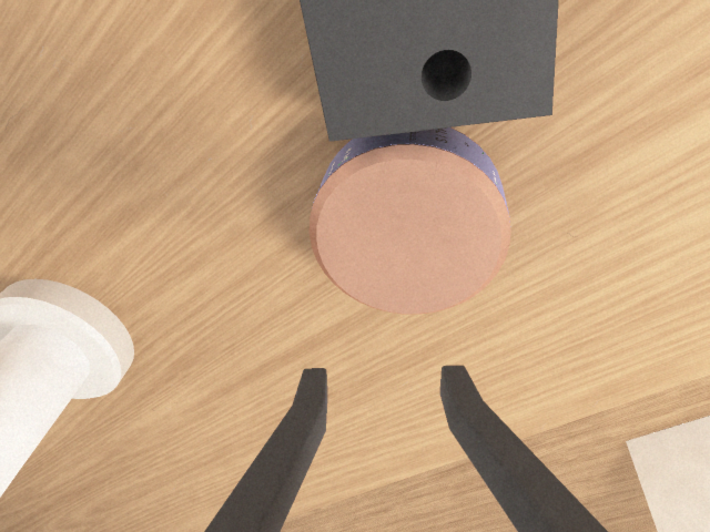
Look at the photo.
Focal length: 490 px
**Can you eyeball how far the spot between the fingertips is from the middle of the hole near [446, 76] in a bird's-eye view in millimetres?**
82

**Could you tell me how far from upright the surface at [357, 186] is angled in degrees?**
90

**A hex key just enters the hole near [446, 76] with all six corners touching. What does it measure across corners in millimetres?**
17

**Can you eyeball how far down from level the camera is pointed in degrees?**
53

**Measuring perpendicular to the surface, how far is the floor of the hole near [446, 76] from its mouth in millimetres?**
28

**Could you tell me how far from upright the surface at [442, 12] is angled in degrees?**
90

